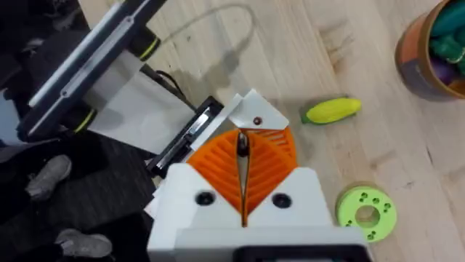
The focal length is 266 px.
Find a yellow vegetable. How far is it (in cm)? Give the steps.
Location: (332, 110)
Opposite edges: (301, 118), (360, 102)
Size in pixels = √((360 − 301)² + (118 − 102)²) = 61 px
True size ≈ 9.1 cm
Distance = focal length × true size ÷ size in pixels = 266 × 9.1 ÷ 61 = 39.7 cm
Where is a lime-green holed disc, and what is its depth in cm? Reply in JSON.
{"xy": [366, 213], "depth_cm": 44.0}
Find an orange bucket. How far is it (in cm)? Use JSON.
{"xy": [436, 50], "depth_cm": 34.2}
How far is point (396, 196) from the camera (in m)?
0.433
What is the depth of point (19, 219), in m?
1.709
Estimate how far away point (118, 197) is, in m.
1.614
